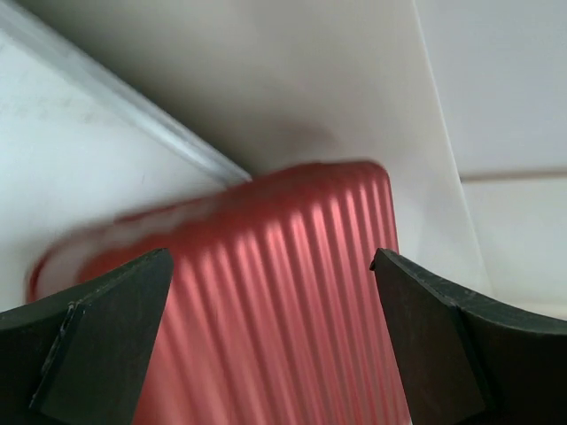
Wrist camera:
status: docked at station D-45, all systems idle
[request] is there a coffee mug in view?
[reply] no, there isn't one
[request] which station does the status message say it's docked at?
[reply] it's docked at station D-45.
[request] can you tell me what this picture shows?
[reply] a blurry close-up of a red, ribbed object that looks like a hard case, with pale surfaces around it and two dark gripper fingers at the bottom corners.
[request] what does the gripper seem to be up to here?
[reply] it looks like it's lining up with something right in front of it, maybe to grab it, though the exact task isn't clear.
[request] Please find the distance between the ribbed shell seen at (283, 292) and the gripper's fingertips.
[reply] 18.1 centimeters
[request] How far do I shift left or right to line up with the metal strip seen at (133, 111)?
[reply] 19.8 centimeters to the left
